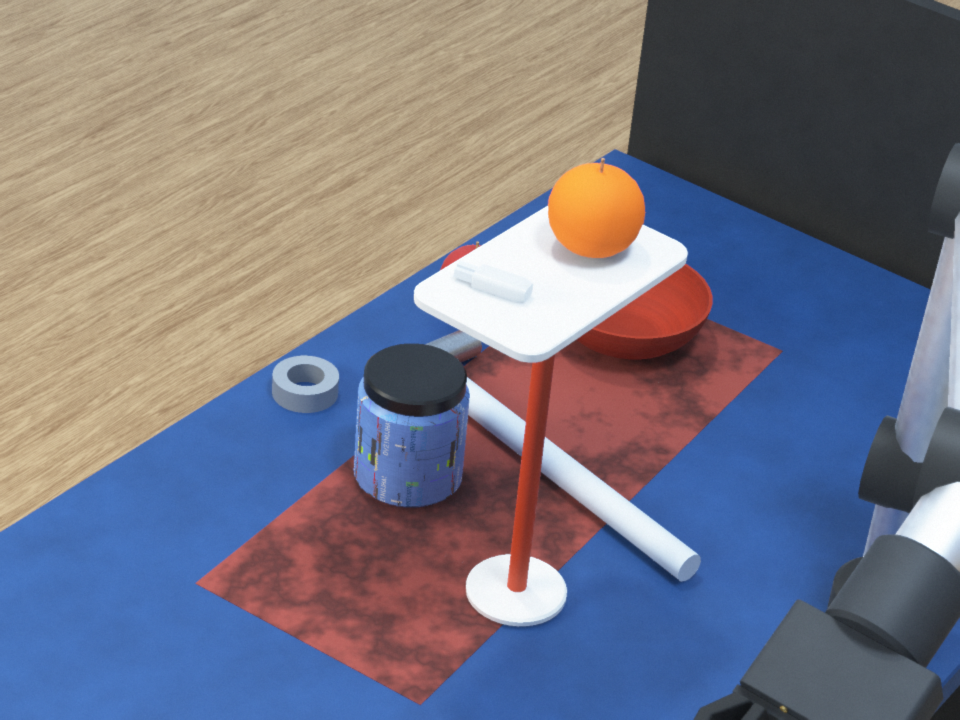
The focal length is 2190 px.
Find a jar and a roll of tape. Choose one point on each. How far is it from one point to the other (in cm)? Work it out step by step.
Jar: pixel (411, 425), depth ≈ 169.4 cm
Roll of tape: pixel (305, 394), depth ≈ 183.0 cm
Difference in the image plane ≈ 9.5 cm
Depth difference = 183.0 - 169.4 = 13.6 cm
Distance = √(difference in the image plane² + depth difference²) = √(9.5² + 13.6²) = 16.6 cm
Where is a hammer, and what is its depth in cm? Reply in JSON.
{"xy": [573, 473], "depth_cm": 176.4}
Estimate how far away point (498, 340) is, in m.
1.43
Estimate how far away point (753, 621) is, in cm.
167.3
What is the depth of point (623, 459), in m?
1.82
